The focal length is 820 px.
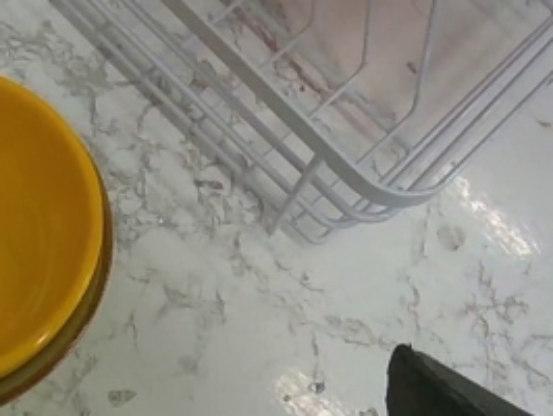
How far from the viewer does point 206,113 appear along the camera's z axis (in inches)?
14.66

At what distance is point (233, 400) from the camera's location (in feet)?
1.091

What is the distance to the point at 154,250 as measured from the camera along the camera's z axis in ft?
1.139

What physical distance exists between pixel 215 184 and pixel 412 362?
23.3cm

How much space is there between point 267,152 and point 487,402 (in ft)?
0.870

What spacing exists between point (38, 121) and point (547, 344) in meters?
0.245

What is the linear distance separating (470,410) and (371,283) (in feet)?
0.827

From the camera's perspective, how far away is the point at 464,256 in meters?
0.381

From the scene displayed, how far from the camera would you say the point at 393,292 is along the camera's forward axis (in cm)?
36.7

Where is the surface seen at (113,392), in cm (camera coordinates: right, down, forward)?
(-6.6, 7.5, 32.2)

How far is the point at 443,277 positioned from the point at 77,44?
196mm

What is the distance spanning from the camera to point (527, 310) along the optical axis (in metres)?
0.379

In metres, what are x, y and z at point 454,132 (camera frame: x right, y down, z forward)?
(0.082, -0.035, 0.404)

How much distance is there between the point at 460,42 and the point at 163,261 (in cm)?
18.7

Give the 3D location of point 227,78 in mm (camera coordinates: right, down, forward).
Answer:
(-24, -60, 386)

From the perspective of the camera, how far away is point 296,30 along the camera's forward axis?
1.322 ft

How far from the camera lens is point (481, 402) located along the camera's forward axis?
0.119m

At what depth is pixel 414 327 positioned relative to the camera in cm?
36.3
